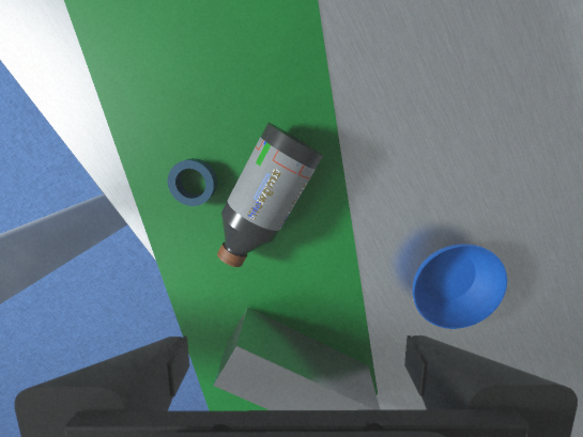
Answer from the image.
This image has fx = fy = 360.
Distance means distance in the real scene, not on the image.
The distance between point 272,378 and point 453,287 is 24 cm.
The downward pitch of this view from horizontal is 75°.
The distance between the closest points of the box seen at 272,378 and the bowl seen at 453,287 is 11 cm.
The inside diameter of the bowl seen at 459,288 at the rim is 10 cm.
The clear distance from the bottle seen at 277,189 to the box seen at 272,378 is 7 cm.
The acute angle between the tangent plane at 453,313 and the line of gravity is 33°.
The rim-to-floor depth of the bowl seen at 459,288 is 3 cm.
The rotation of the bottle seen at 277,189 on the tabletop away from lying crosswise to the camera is 60°.
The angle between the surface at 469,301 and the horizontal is 52°.
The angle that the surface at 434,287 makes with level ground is 0°.
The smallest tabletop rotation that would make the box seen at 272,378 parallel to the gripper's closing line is 29°.
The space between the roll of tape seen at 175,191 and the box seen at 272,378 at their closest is 14 cm.
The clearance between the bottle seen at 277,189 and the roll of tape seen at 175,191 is 2 cm.
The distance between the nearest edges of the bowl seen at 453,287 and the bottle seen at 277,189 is 16 cm.
